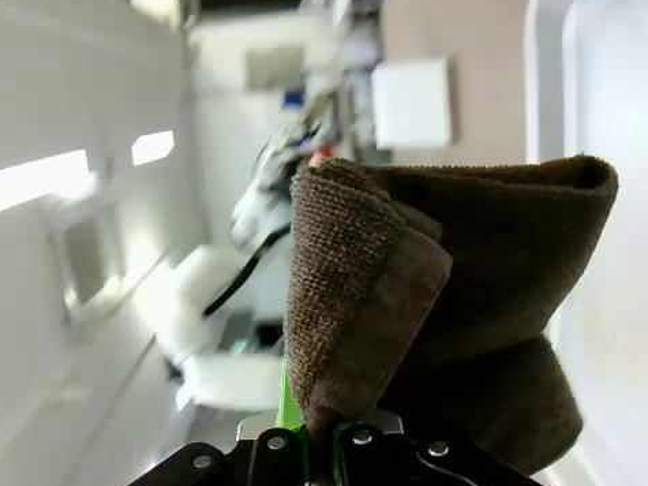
Q: camera to the spot at (450, 208) longer than camera to the spot at (184, 198)?
A: Nope.
Q: How far back from the lens is the spot at (441, 287)?
A: 0.11 m.
Q: I need to know which is nearer the camera, the spot at (93, 318) or the spot at (0, 418).
A: The spot at (0, 418).
